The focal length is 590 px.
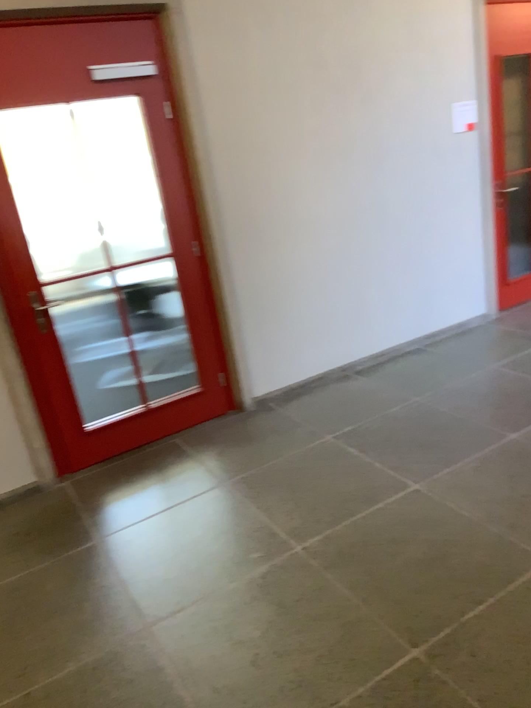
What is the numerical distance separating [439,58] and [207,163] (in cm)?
186

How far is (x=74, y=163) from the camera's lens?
308 cm

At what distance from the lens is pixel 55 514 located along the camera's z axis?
301 cm

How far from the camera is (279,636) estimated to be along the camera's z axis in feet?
6.67

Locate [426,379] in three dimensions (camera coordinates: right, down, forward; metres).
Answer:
(1.07, 0.22, 3.89)

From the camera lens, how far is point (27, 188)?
302 centimetres

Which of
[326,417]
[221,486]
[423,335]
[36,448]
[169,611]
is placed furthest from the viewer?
[423,335]

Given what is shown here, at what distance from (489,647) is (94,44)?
3.22 metres

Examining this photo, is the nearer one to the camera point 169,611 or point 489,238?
point 169,611

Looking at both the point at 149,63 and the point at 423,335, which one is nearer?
the point at 149,63

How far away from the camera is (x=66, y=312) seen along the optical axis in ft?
10.6

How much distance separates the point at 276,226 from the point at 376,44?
1338 millimetres

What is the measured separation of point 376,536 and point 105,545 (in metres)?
1.23

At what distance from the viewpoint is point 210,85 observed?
132 inches

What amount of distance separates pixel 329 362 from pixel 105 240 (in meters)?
1.80

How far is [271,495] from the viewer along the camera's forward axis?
9.47 ft

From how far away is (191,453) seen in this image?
11.3ft

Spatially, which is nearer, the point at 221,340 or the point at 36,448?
the point at 36,448

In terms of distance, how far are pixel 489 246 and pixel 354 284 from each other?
127 cm

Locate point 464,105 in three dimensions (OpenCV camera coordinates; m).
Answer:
(1.44, -1.73, 4.21)

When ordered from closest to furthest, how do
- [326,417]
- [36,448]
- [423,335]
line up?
[36,448] → [326,417] → [423,335]

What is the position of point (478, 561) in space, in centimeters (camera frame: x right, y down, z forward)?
(81, 82, 222)

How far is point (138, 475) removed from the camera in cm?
327
